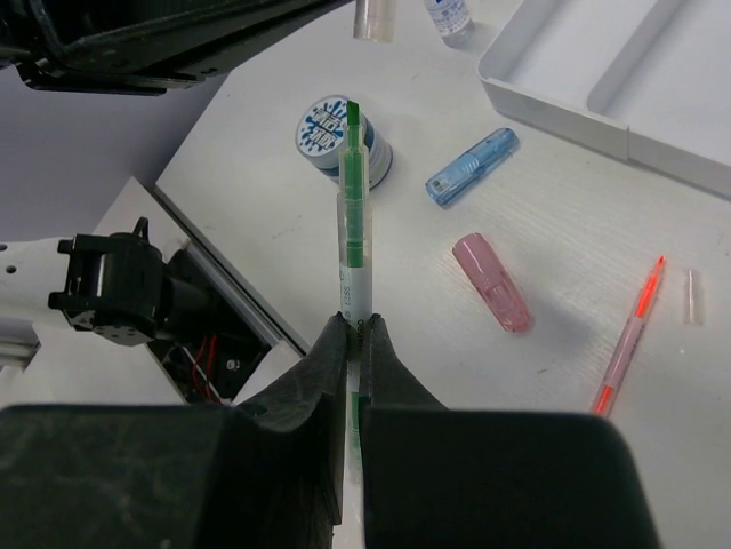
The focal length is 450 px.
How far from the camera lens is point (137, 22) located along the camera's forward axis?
110mm

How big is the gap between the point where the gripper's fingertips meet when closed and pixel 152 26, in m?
0.101

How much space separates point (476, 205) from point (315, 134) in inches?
5.99

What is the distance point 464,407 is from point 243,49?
0.280 meters

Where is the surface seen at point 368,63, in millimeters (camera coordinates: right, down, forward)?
(-8, -226, 486)

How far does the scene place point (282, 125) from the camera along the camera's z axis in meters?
0.525

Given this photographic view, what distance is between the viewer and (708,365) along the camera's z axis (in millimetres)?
266

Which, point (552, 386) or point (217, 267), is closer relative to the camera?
point (552, 386)

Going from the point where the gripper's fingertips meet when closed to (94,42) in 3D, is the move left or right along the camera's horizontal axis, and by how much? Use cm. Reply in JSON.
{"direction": "left", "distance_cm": 6.1}

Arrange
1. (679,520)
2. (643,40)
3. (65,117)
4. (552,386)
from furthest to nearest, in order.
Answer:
(65,117), (643,40), (552,386), (679,520)

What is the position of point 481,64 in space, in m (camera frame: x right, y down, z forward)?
(0.086, -0.167, 0.361)

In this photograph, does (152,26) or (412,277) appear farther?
(412,277)

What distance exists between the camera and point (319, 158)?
0.384 m

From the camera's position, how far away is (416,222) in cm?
39.6

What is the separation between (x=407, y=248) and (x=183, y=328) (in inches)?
9.23

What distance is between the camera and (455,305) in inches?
14.01

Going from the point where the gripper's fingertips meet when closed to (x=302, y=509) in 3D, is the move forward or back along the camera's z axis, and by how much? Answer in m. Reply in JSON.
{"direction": "back", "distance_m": 0.088}

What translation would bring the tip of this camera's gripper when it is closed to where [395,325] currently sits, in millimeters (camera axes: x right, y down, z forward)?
(23, 26, 228)

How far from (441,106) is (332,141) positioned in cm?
11.6

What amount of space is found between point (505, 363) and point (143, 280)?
0.304 metres

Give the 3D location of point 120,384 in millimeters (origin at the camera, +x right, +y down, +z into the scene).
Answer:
(-303, 135, 527)

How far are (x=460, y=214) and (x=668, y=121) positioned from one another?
0.529ft

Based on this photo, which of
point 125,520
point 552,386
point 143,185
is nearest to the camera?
point 125,520

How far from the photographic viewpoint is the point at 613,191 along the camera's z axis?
322mm

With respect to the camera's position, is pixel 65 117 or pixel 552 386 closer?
pixel 552 386

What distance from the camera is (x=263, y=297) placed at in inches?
18.08

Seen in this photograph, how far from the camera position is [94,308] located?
350 millimetres
